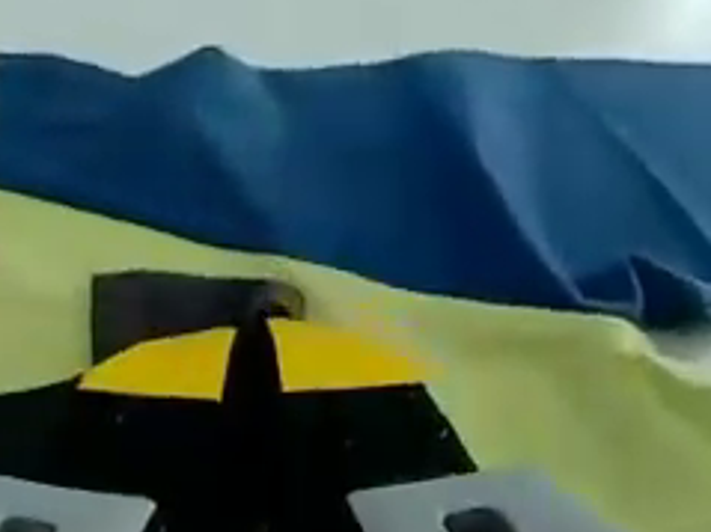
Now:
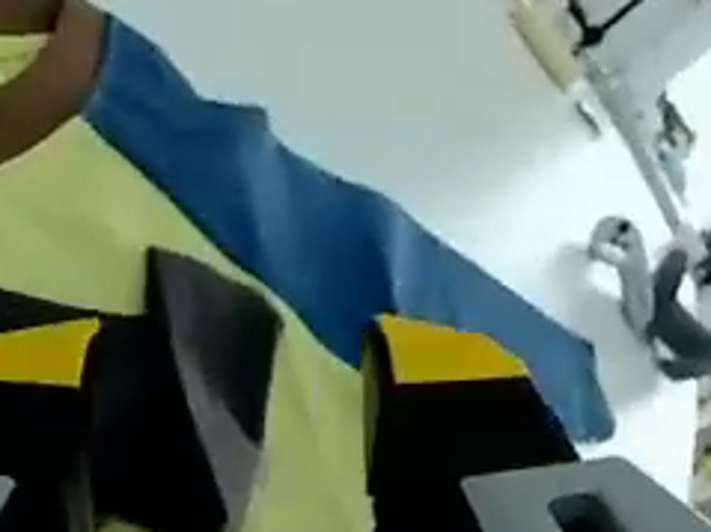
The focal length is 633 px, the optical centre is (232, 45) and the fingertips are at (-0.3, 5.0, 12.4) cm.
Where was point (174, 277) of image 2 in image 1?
[118, 307]
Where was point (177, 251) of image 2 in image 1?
[126, 270]
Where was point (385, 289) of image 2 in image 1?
[465, 157]
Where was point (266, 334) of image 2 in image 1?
[259, 327]
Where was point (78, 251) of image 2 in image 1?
[3, 320]
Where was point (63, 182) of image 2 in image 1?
out of view
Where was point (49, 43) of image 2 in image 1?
out of view
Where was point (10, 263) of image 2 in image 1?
out of view
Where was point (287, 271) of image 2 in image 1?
[300, 213]
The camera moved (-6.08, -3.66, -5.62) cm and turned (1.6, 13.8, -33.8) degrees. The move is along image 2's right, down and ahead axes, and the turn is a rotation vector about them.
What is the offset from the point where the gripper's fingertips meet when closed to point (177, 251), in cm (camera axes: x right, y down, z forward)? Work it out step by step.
Match in image 1: (126, 270)
Lens distortion: small
Corrected for the turn = (126, 270) rotated by (-1.6, -13.8, 33.8) degrees = (-163, 157)
Parallax in x = -163 - 177 = -340 px
Pixels from centre = -163 - 232 = -395 px
Depth = (focal length * move right - pixels from centre * move ahead) / parallax = (633 * (-6.08) - (-395) * (-5.62)) / (-340) = (-3848.64 - 2219.9) / (-340) = -6068.54 / (-340) = 17.8 cm
Right of the camera ≈ -1.6 cm
Down from the camera ≈ 6.0 cm
Offset = (right, down, depth) - fingertips = (-1.6, 6.0, 17.8) - (-0.3, 5.0, 12.4) = (-1.3, 1.0, 5.4) cm
Would the fingertips close on that exact spot? no
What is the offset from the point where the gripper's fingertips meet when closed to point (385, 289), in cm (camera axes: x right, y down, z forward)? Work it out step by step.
Match in image 1: (465, 157)
Lens distortion: significant, but it mostly cancels in the depth
Corrected for the turn = (465, 157) rotated by (-1.6, -13.8, 33.8) degrees = (211, 234)
Parallax in x = 211 - 385 = -174 px
Pixels from centre = 211 - 232 = -21 px
Depth = (focal length * move right - pixels from centre * move ahead) / parallax = (633 * (-6.08) - (-21) * (-5.62)) / (-174) = (-3848.64 - 118.02) / (-174) = -3966.66 / (-174) = 22.8 cm
Right of the camera ≈ 5.9 cm
Down from the camera ≈ 9.5 cm
Offset = (right, down, depth) - fingertips = (5.9, 9.5, 22.8) - (-0.3, 5.0, 12.4) = (6.2, 4.5, 10.4) cm
Would the fingertips close on that exact spot? no
